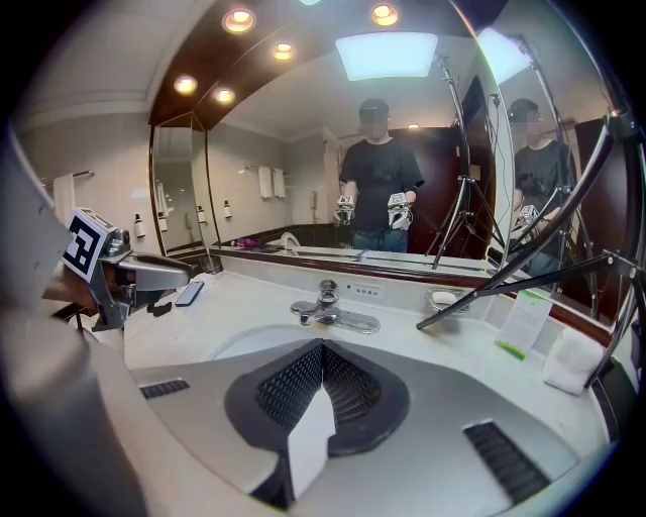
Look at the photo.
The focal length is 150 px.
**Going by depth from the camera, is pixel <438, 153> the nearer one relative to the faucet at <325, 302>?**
Nope

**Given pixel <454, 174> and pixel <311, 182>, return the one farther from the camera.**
Pixel <311, 182>

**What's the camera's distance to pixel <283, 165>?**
180.9 cm

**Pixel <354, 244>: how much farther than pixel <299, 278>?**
57.7 cm

